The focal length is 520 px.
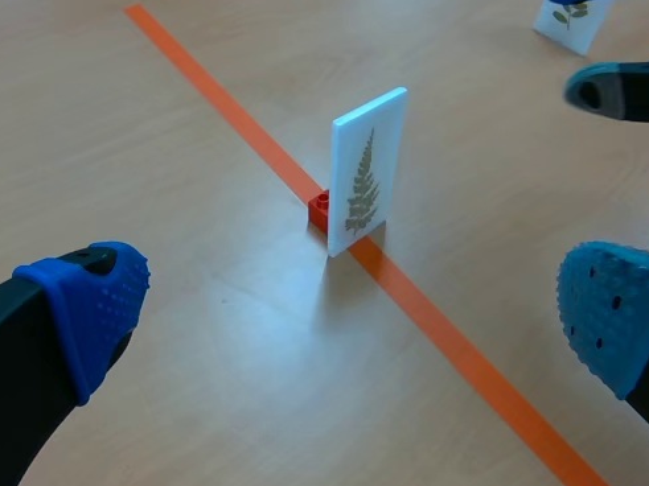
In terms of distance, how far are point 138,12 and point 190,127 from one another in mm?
173

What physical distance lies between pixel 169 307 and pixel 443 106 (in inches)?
11.20

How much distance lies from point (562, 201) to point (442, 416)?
0.20 meters

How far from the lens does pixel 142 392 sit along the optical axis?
0.973ft

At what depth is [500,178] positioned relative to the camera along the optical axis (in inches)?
16.09

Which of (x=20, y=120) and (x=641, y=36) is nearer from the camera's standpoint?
(x=20, y=120)

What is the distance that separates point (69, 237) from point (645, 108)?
0.34 m

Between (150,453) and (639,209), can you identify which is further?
(639,209)

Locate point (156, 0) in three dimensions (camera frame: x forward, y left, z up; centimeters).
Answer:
(51.3, 16.8, 24.3)

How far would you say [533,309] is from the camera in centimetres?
34.5

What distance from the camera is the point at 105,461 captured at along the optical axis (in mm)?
275

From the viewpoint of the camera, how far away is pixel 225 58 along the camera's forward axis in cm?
46.7

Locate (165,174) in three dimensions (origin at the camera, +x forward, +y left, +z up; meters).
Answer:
(0.387, 0.119, 0.051)

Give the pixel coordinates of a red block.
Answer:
[320, 211]

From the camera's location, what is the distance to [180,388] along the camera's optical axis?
30.0cm

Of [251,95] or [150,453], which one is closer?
[150,453]

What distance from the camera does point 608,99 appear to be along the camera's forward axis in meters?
0.24

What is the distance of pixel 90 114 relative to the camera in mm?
418
